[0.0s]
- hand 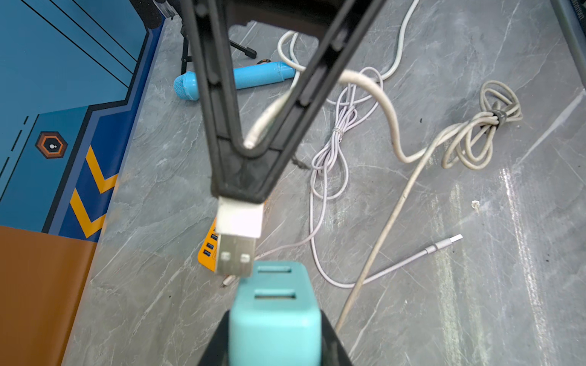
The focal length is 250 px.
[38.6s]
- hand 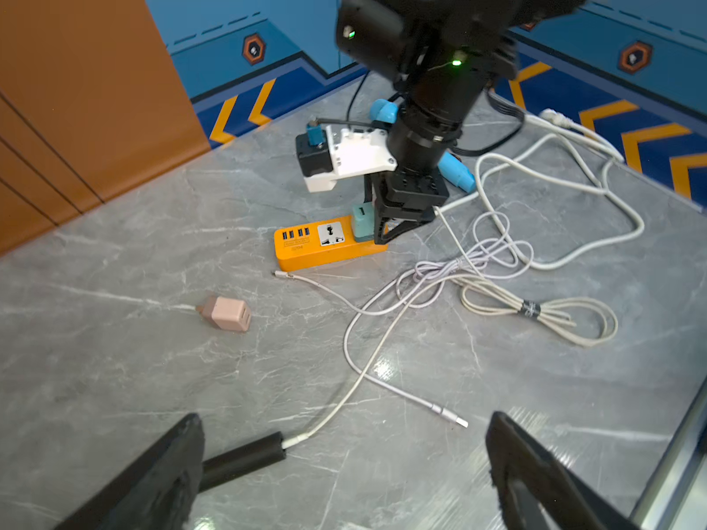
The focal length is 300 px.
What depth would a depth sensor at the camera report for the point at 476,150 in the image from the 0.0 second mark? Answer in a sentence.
The distance from the camera to the point at 476,150 in the image from the 0.0 second mark is 319 mm.
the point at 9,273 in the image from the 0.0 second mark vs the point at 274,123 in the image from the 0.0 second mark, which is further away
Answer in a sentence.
Measured from the camera, the farther of the point at 9,273 in the image from the 0.0 second mark and the point at 274,123 in the image from the 0.0 second mark is the point at 9,273 in the image from the 0.0 second mark.
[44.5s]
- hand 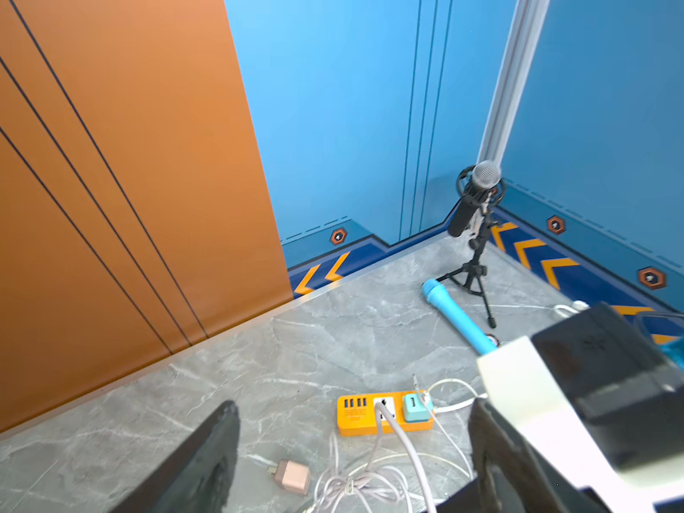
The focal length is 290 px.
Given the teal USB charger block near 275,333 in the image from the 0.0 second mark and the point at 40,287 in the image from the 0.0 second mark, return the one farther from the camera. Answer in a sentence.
Depth comparison of the teal USB charger block near 275,333 in the image from the 0.0 second mark and the point at 40,287 in the image from the 0.0 second mark: the farther is the point at 40,287 in the image from the 0.0 second mark.
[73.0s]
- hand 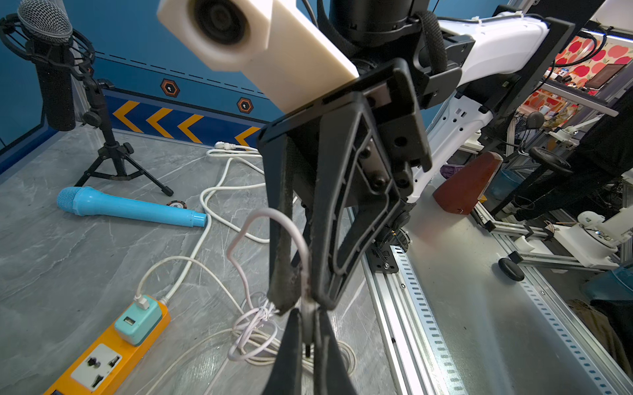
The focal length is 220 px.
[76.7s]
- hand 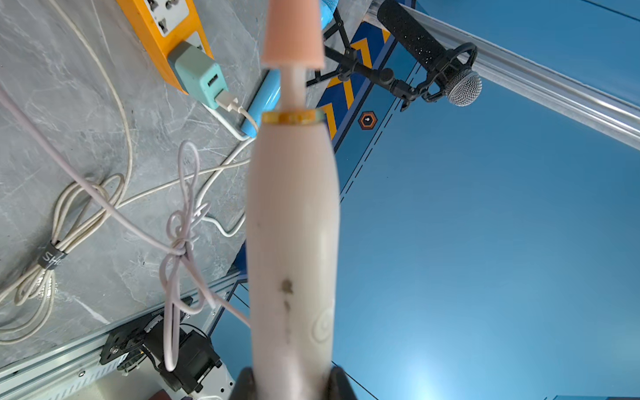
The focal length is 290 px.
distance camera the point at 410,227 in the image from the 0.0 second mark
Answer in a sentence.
The distance between the lens and the point at 410,227 in the image from the 0.0 second mark is 311 mm.
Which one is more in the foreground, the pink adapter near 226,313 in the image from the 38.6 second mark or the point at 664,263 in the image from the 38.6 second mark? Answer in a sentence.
For the pink adapter near 226,313 in the image from the 38.6 second mark versus the point at 664,263 in the image from the 38.6 second mark, closer to the camera is the pink adapter near 226,313 in the image from the 38.6 second mark.
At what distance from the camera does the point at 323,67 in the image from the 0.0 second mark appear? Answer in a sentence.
The range from the camera to the point at 323,67 in the image from the 0.0 second mark is 70 mm.
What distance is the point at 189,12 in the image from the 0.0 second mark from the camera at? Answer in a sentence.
In camera coordinates, the point at 189,12 in the image from the 0.0 second mark has a depth of 62 mm.
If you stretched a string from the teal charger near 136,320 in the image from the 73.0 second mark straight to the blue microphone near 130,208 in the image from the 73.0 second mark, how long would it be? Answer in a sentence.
The vector from the teal charger near 136,320 in the image from the 73.0 second mark to the blue microphone near 130,208 in the image from the 73.0 second mark has a length of 223 mm.
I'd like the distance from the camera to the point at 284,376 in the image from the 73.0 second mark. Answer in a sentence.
Along the camera's viewing axis, the point at 284,376 in the image from the 73.0 second mark is 61 mm out.
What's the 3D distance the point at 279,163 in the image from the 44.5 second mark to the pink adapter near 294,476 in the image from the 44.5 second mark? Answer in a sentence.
Going straight from the point at 279,163 in the image from the 44.5 second mark to the pink adapter near 294,476 in the image from the 44.5 second mark covers 462 mm.
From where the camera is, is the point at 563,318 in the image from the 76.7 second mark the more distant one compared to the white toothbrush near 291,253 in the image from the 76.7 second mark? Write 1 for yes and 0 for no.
1
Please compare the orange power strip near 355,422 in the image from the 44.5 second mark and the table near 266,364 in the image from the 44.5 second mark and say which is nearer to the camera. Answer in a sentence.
Comparing the orange power strip near 355,422 in the image from the 44.5 second mark and the table near 266,364 in the image from the 44.5 second mark, the smaller distance from the camera belongs to the orange power strip.
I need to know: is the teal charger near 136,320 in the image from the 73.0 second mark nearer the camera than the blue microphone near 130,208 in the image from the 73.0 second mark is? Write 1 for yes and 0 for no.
1
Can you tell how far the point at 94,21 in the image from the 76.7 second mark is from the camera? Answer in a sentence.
The camera sees the point at 94,21 in the image from the 76.7 second mark at a depth of 225 mm.
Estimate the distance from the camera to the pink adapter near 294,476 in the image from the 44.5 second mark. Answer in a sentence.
Relative to the camera, the pink adapter near 294,476 in the image from the 44.5 second mark sits at a depth of 415 mm.
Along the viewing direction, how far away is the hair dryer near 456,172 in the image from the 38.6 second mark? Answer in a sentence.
Along the camera's viewing axis, the hair dryer near 456,172 in the image from the 38.6 second mark is 480 mm out.
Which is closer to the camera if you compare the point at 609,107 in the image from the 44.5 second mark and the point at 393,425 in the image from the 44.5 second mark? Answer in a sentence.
Between the point at 609,107 in the image from the 44.5 second mark and the point at 393,425 in the image from the 44.5 second mark, the one that comes first in depth is the point at 393,425 in the image from the 44.5 second mark.
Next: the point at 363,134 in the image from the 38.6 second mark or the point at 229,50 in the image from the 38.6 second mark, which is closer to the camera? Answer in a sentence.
Weighing the point at 363,134 in the image from the 38.6 second mark against the point at 229,50 in the image from the 38.6 second mark for camera distance, the nearer is the point at 363,134 in the image from the 38.6 second mark.
